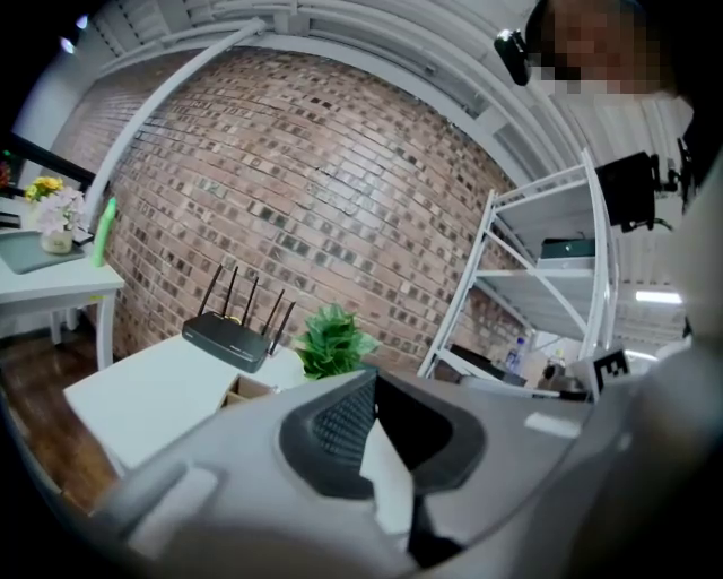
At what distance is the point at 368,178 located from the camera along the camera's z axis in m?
0.674

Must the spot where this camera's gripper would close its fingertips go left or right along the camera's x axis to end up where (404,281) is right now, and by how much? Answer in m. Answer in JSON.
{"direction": "right", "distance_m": 0.166}

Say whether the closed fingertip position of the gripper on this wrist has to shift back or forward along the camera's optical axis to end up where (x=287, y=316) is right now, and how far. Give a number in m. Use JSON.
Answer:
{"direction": "forward", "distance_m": 0.412}

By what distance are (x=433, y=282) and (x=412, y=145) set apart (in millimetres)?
719

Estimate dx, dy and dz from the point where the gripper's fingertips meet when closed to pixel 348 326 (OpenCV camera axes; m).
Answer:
(-0.045, 0.030, 0.258)

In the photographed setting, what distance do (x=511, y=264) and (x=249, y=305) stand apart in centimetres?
143.0

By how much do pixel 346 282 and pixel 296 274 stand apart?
0.198 metres

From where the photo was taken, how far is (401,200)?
71.4cm

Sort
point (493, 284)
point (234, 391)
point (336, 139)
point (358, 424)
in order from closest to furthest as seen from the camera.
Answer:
point (358, 424) < point (234, 391) < point (336, 139) < point (493, 284)

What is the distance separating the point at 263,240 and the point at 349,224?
348mm

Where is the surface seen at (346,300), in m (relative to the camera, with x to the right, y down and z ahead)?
(-0.078, 0.048, 0.683)

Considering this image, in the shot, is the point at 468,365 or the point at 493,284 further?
the point at 493,284

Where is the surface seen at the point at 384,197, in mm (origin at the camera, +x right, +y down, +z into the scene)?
(85, -402, 695)

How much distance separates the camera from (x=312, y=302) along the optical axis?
2.140ft

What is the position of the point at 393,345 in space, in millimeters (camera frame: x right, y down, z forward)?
(128, 259, 743)

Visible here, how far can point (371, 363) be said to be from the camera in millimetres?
723

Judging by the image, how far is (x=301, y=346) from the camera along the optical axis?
2.122 feet

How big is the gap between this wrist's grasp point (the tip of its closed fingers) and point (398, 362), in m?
0.722

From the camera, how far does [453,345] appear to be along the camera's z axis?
71.3 centimetres

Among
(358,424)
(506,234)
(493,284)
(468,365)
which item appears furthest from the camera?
(506,234)

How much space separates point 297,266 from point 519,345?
1.065 meters

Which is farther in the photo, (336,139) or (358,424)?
(336,139)

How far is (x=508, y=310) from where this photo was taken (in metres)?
0.875

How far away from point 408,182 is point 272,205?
2.001ft

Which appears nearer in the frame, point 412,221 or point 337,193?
point 337,193

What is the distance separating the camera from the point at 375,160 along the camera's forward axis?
26.56 inches

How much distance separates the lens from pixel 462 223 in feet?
2.621
